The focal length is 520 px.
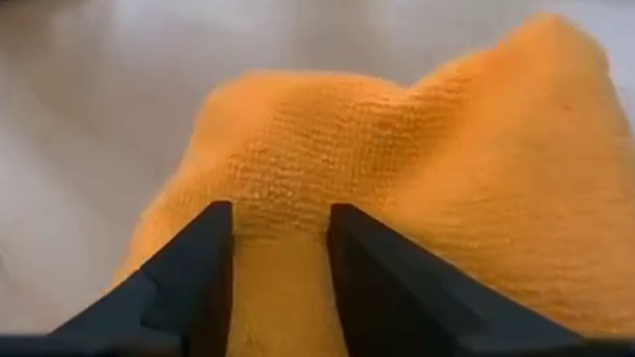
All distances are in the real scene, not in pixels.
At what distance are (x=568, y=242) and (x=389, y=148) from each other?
0.037 m

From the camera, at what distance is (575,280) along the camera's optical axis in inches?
3.84

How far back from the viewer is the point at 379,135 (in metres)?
0.113

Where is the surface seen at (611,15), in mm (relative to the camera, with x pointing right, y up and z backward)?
(123, 70, -233)

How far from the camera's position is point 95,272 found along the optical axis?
144 millimetres

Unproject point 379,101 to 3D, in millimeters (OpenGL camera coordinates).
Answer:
(13, 17, -115)

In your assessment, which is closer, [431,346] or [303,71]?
[431,346]

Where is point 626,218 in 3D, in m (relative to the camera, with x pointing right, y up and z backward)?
(0.055, -0.007, -0.103)

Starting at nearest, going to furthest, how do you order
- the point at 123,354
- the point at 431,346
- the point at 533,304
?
the point at 123,354 → the point at 431,346 → the point at 533,304

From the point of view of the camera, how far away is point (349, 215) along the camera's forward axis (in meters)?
0.096

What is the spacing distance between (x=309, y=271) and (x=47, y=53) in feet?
0.813

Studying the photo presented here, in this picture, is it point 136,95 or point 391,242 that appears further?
point 136,95

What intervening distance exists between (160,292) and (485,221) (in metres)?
0.063

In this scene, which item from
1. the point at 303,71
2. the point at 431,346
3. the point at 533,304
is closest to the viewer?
the point at 431,346

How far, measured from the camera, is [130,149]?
191 mm

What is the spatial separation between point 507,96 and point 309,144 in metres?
0.042

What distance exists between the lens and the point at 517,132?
10.8cm

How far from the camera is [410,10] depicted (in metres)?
0.262

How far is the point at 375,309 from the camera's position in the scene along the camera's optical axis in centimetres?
8.3

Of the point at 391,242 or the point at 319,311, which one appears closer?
the point at 391,242

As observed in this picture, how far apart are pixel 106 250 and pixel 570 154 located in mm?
123

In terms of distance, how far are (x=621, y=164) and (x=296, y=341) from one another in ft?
0.233

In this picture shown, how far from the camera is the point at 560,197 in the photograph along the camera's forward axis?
0.103 metres
